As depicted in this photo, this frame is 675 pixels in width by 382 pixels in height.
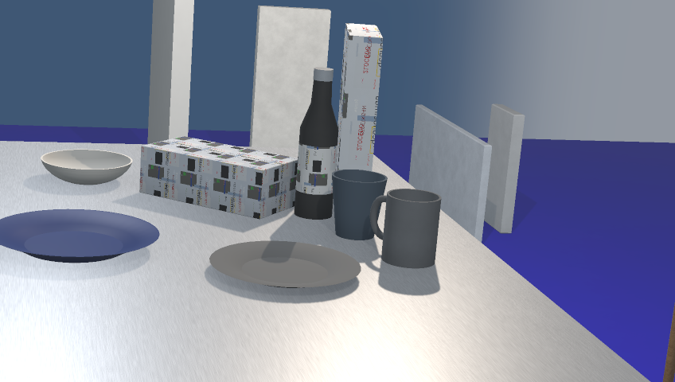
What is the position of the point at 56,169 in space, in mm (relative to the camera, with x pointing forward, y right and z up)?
(1894, -451, 34)

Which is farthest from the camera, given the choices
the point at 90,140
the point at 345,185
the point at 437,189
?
the point at 90,140

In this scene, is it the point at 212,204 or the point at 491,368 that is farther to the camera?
the point at 212,204

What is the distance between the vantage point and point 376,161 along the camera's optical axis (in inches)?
89.45

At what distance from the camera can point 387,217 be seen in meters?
1.63

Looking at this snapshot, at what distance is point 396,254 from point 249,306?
280mm

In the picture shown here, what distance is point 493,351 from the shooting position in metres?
1.34

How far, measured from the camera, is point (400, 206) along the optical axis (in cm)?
160.7

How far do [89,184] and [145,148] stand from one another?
11.7cm

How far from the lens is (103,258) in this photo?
153.5cm

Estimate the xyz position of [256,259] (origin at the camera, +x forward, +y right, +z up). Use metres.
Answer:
(1.593, -0.109, -0.093)

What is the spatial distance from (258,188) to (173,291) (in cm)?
37.6

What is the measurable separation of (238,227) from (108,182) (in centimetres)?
31.4

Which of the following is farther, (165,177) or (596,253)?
(596,253)

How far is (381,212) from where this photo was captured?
190.1cm

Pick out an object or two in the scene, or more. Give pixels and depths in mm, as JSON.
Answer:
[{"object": "plate", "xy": [285, 264], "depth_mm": 1582}, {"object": "box", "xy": [219, 176], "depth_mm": 1829}]

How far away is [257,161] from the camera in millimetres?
1841

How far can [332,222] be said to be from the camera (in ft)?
5.98
